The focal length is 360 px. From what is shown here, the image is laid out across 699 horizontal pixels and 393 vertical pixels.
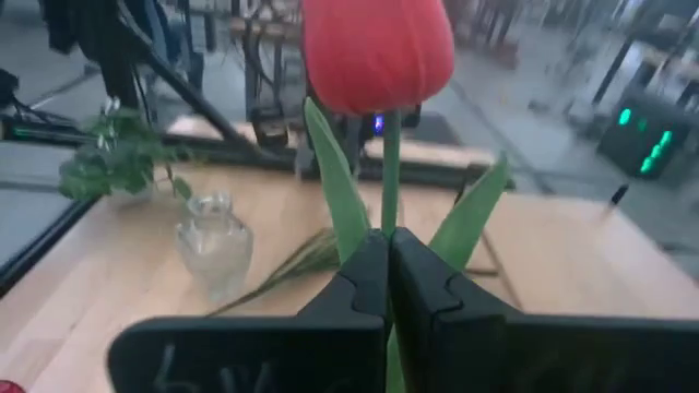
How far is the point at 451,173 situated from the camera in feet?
2.367

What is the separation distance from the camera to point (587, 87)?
377.7 centimetres

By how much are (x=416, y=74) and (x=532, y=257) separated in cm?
30.9

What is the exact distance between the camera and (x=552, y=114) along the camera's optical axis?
3.693 metres

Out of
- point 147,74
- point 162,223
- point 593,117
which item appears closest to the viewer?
point 162,223

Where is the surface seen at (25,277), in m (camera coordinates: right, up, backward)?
(-0.381, -0.099, -0.413)

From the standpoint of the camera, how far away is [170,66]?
574 millimetres

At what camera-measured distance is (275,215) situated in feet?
1.858

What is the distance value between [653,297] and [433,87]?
35.5 centimetres

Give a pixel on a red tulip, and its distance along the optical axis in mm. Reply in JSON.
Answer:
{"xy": [377, 52], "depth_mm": 87}

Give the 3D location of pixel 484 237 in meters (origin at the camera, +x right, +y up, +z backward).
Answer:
(0.140, -0.044, -0.363)

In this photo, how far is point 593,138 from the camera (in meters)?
3.241

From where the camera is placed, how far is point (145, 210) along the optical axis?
1.753 feet

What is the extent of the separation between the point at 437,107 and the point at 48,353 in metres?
3.417

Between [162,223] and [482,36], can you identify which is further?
[482,36]

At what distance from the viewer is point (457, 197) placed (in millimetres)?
684

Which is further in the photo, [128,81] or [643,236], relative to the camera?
[128,81]

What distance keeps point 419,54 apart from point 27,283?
523mm
